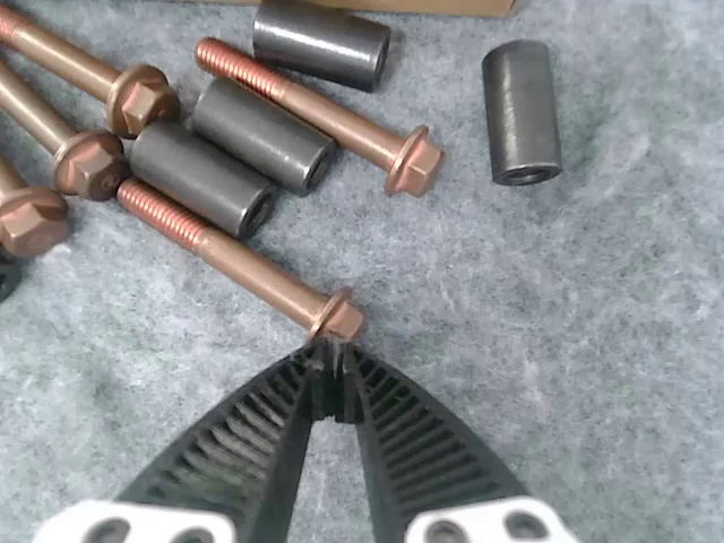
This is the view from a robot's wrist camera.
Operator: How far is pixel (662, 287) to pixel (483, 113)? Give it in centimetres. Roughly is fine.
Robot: 7 cm
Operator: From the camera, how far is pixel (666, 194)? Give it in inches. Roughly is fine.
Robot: 6 in
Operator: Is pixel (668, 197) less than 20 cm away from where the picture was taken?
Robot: yes
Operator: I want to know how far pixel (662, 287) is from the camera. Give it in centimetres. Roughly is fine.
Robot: 14 cm
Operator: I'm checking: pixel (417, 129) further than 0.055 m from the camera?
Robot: yes
